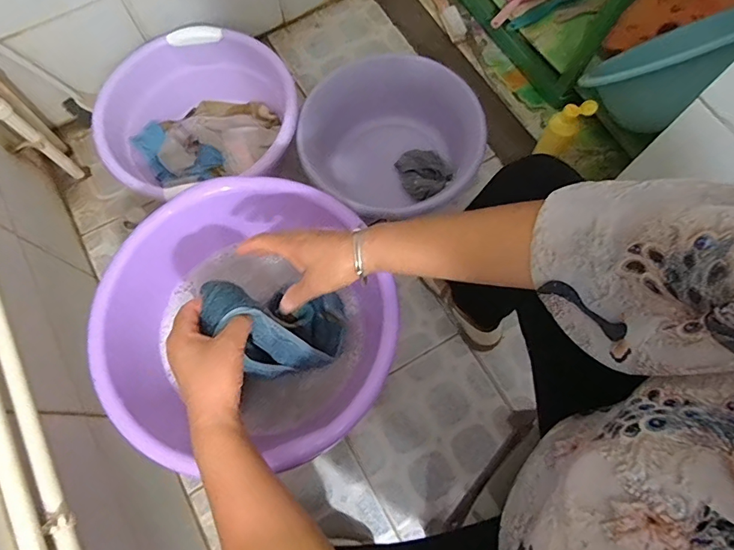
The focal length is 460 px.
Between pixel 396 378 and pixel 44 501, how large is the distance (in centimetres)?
57.7

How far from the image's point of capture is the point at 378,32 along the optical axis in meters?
1.142

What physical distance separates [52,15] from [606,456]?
112.9 centimetres

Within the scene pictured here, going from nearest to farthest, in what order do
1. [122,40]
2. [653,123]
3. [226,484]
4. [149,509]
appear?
[226,484]
[149,509]
[653,123]
[122,40]

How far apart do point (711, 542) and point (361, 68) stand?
93.9 cm

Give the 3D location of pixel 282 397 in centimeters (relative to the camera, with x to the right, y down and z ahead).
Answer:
(-11.7, 16.9, 64.0)

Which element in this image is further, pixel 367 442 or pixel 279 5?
pixel 279 5

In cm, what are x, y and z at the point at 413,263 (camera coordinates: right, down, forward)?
(4.3, -1.0, 43.0)

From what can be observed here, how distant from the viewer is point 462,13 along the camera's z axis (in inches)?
44.48

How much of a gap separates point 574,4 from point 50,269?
120.0 cm

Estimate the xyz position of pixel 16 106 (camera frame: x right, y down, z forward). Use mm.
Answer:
(-664, -319, 878)

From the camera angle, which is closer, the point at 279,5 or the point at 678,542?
the point at 678,542

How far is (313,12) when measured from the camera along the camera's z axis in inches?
45.53

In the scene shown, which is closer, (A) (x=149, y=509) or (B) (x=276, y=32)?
(A) (x=149, y=509)

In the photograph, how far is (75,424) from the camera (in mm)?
640

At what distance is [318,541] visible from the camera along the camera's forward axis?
361mm

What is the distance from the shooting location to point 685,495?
10.06 inches

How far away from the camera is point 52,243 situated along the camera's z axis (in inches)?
34.51

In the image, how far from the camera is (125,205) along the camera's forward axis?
3.325ft

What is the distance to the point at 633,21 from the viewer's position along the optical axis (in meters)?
1.043

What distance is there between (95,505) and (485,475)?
0.543 m

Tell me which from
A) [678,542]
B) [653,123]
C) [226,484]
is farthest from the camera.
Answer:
[653,123]

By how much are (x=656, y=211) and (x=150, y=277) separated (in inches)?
22.05
